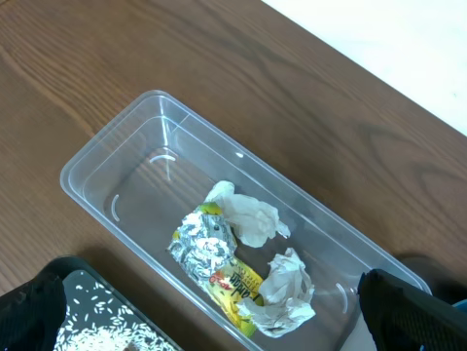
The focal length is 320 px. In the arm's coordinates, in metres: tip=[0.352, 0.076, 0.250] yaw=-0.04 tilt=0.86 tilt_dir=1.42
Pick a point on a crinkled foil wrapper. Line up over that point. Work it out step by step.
Crinkled foil wrapper: pixel (202, 248)
Spot straight below the gripper: (177, 302)
Error right in the picture ≈ 0.021 m
Error up in the picture ≈ 0.051 m
Picture right, in the arm's axes = (cos(yaw), sin(yaw)) = (cos(-0.04), sin(-0.04)) = (0.999, -0.040)
Picture up, in the arm's axes = (-sin(yaw), cos(yaw)) = (0.040, 0.999)
Move = error right × picture right + error up × picture up = 0.021 × (0.999, -0.040) + 0.051 × (0.040, 0.999) = (0.023, 0.050) m
Target = tip + move = (0.352, 0.076) + (0.023, 0.050) = (0.375, 0.126) m
Length of the move = √(0.023² + 0.050²) = 0.055 m
Lined up before the move (within 0.02 m)? 0.055 ≥ 0.02, so no
